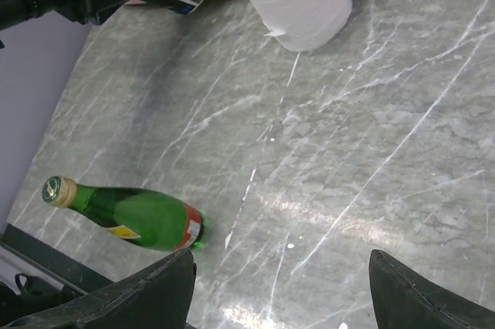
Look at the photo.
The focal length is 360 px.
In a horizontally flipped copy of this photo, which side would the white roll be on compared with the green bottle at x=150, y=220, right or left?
left
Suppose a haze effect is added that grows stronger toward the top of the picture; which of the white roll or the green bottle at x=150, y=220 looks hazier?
the white roll
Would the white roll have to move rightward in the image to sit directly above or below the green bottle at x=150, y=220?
no
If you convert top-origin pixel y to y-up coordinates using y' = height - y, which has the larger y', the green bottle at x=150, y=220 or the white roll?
the white roll
